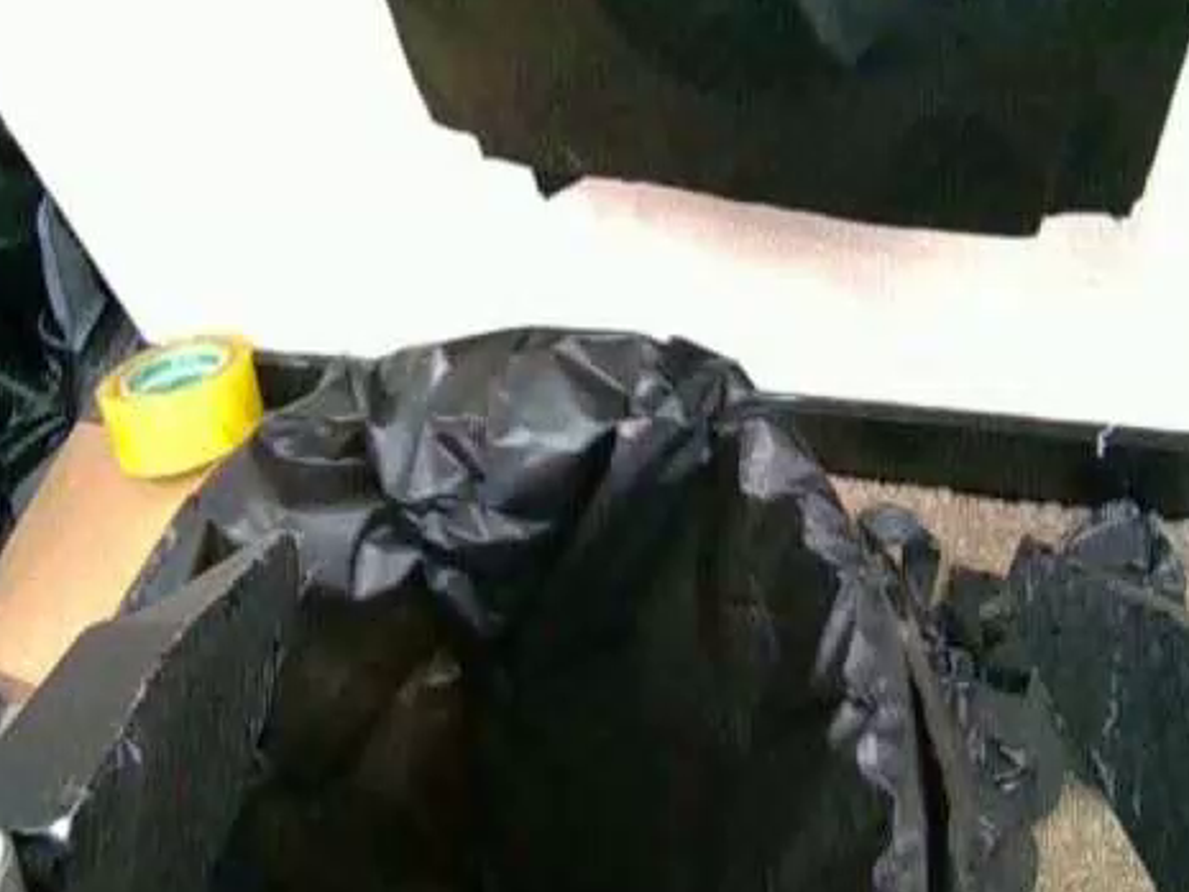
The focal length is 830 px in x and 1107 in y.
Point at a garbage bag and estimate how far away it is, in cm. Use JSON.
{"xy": [942, 77], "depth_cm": 30.6}
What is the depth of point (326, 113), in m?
0.533
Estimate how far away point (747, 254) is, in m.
0.489
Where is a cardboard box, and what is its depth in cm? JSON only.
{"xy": [90, 527], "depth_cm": 69.2}
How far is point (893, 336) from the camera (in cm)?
49.0
